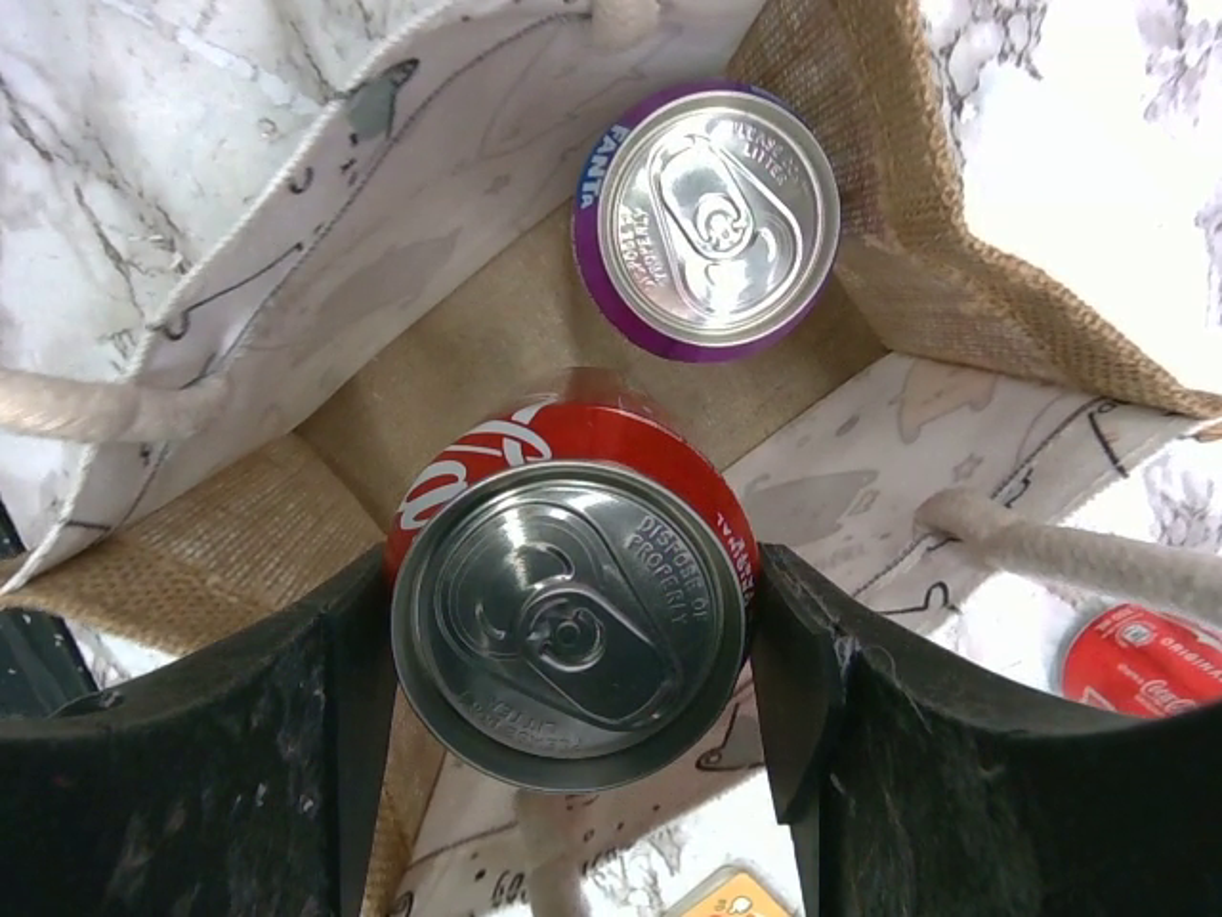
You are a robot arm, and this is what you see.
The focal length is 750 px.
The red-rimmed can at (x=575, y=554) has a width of 6cm.
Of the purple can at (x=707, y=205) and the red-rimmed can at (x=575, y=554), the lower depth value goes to the red-rimmed can.
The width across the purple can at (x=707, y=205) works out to 6cm.
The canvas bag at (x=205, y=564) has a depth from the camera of 17cm.
